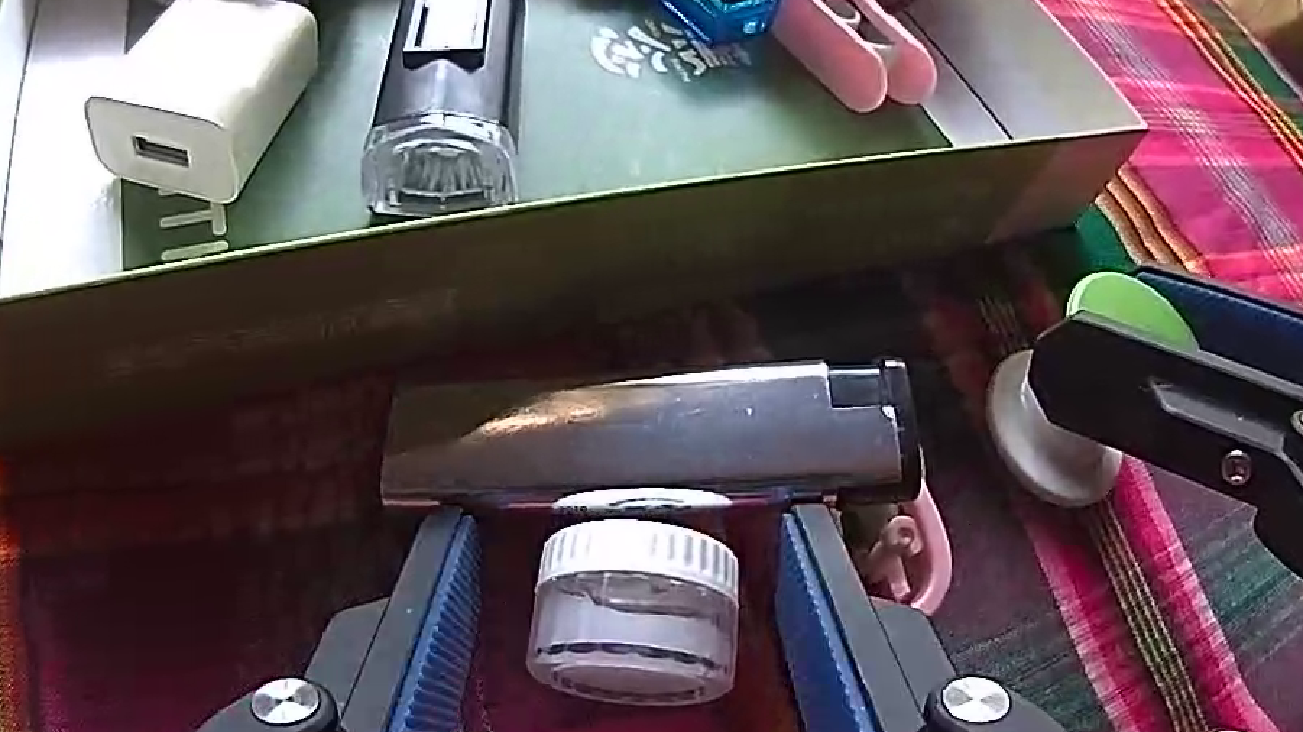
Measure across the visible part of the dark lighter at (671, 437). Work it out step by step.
Real size ≈ 7.6 cm
Edges: (389, 450), (915, 427)
Size in pixels = √((915 - 389)² + (450 - 427)²) = 527 px
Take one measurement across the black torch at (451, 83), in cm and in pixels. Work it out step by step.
Real size ≈ 2.4 cm
Edges: (380, 82), (512, 84)
Size in pixels = √((512 - 380)² + (84 - 82)²) = 132 px
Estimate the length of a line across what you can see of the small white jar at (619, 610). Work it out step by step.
Real size ≈ 2.7 cm
Edges: (532, 602), (739, 622)
Size in pixels = √((739 - 532)² + (622 - 602)²) = 208 px
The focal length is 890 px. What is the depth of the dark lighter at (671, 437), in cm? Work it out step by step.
Depth = focal length · real size / size in pixels = 890 · 7.6 / 527 = 12.8 cm
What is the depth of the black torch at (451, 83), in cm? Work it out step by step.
Depth = focal length · real size / size in pixels = 890 · 2.4 / 132 = 16.2 cm
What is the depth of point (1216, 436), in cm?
10.3
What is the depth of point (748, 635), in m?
0.13
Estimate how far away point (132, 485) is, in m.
0.12
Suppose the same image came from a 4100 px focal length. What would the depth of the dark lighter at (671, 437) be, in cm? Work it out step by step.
Depth = focal length · real size / size in pixels = 4100 · 7.6 / 527 = 59.1 cm
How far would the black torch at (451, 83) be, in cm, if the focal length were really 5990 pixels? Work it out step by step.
Depth = focal length · real size / size in pixels = 5990 · 2.4 / 132 = 108.9 cm
